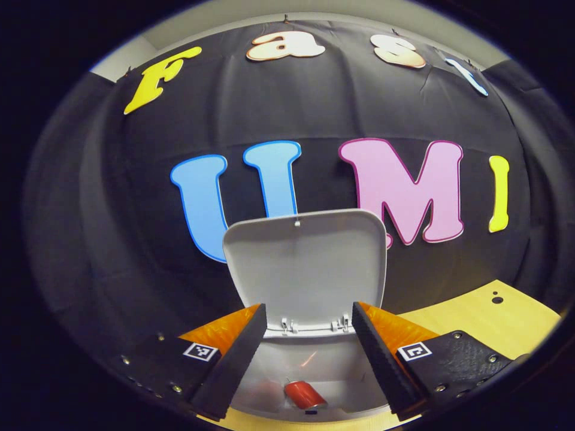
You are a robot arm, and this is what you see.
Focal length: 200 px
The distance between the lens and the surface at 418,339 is 6 cm.
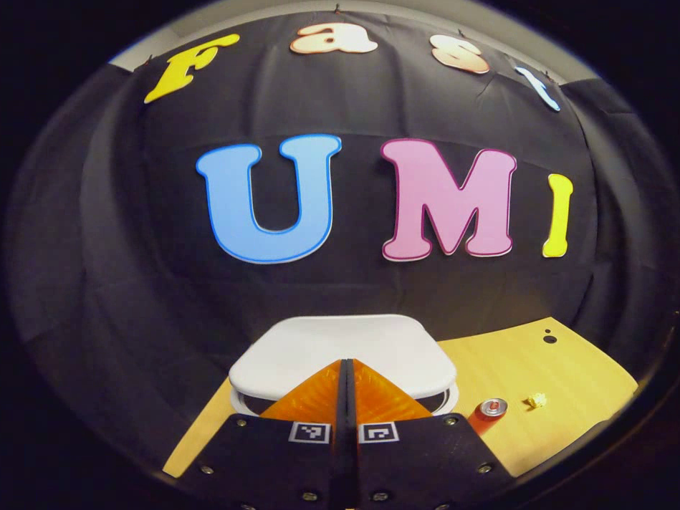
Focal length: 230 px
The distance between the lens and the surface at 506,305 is 56 cm.
